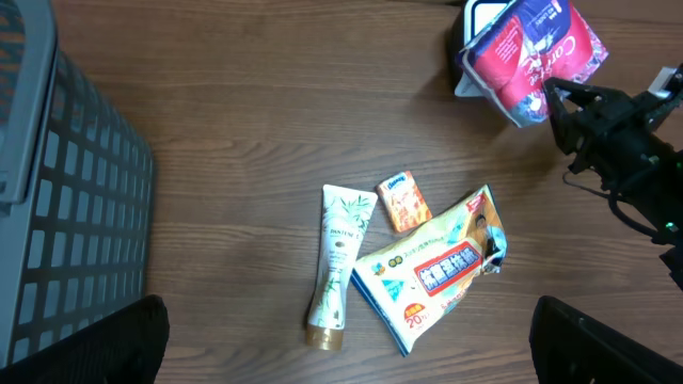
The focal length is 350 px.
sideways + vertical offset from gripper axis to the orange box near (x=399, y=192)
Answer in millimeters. 79 millimeters right, 140 millimeters down
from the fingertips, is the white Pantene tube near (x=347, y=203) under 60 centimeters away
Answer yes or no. Yes
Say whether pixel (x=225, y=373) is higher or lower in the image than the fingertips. Lower
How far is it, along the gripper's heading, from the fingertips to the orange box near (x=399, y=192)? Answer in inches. 14.3 inches
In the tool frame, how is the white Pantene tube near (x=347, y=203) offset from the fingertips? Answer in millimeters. 6 millimeters right, 152 millimeters down, 355 millimeters forward
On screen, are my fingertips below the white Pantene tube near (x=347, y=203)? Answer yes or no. Yes
